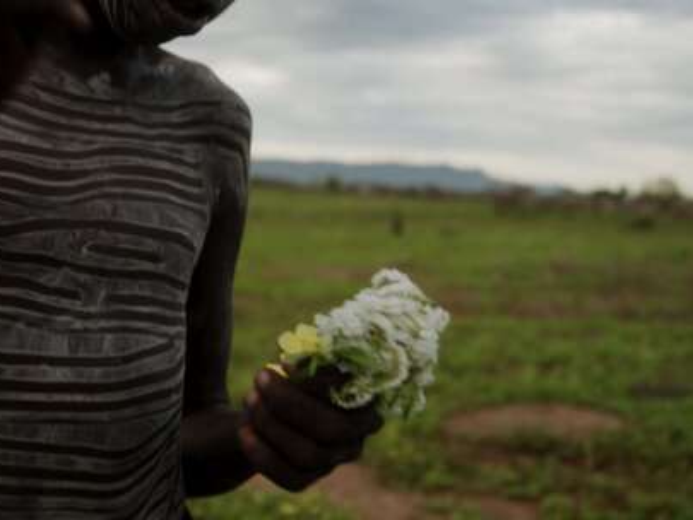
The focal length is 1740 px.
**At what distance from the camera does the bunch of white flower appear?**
1.4 m

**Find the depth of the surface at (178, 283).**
1.4 m

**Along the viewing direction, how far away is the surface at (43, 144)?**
1.4 m

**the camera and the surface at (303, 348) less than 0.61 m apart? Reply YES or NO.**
NO

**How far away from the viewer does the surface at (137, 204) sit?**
1.4 m

